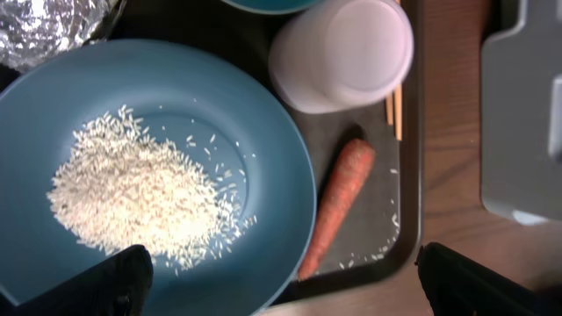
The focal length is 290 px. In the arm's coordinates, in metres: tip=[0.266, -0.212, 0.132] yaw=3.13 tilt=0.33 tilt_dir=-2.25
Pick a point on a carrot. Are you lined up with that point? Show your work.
Carrot: pixel (356, 159)
Going straight down, the gripper lands at: (246, 167)
Gap right in the image ≈ 0.082 m
Gap up in the image ≈ 0.009 m
Image right, in the arm's axes = (cos(yaw), sin(yaw)) = (cos(3.13), sin(3.13)) = (-1.000, 0.012)
Image up, in the arm's axes = (-sin(yaw), cos(yaw)) = (-0.012, -1.000)
Move = gap right · image right + gap up · image up = 0.082 · (-1.000, 0.012) + 0.009 · (-0.012, -1.000) = (-0.082, -0.008) m
Goal = tip + move = (0.266, -0.212) + (-0.082, -0.008) = (0.184, -0.220) m
Distance to move = √((-0.082)² + (-0.008)²) = 0.082 m
Lined up (within 0.02 m)? 0.082 ≥ 0.02, so no
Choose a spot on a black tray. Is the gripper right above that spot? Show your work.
Black tray: pixel (204, 25)
Going straight down, the gripper lands at: (246, 167)
Gap right in the image ≈ -0.028 m
Gap up in the image ≈ 0.105 m
Image right, in the arm's axes = (cos(yaw), sin(yaw)) = (cos(3.13), sin(3.13)) = (-1.000, 0.012)
Image up, in the arm's axes = (-sin(yaw), cos(yaw)) = (-0.012, -1.000)
Move = gap right · image right + gap up · image up = -0.028 · (-1.000, 0.012) + 0.105 · (-0.012, -1.000) = (0.027, -0.105) m
Goal = tip + move = (0.266, -0.212) + (0.027, -0.105) = (0.293, -0.317) m
Distance to move = √(0.027² + (-0.105)²) = 0.108 m
Lined up (within 0.02 m)? 0.108 ≥ 0.02, so no
